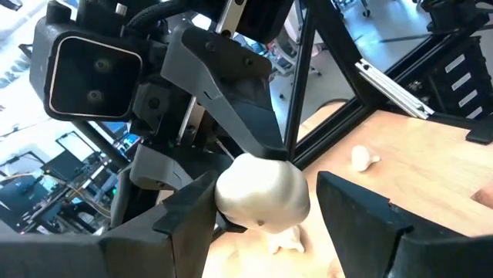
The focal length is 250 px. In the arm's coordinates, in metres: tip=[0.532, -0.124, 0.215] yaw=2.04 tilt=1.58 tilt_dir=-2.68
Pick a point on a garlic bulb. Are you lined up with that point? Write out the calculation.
Garlic bulb: at (262, 191)
Going straight down, the gripper lands at: (271, 185)
Offset right in the picture ≈ 0.003 m
Offset up in the picture ≈ -0.021 m
Picture right, in the arm's axes = (cos(yaw), sin(yaw)) = (cos(2.04), sin(2.04)) = (-0.452, 0.892)
Picture up, in the arm's axes = (-sin(yaw), cos(yaw)) = (-0.892, -0.452)
Move = offset right × picture right + offset up × picture up = 0.003 × (-0.452, 0.892) + (-0.021) × (-0.892, -0.452) = (0.017, 0.012) m
Target = tip + move = (0.532, -0.124) + (0.017, 0.012) = (0.549, -0.112) m
Length of the move = √(0.017² + 0.012²) = 0.021 m
Lined up (within 0.02 m)? 0.021 ≥ 0.02, so no
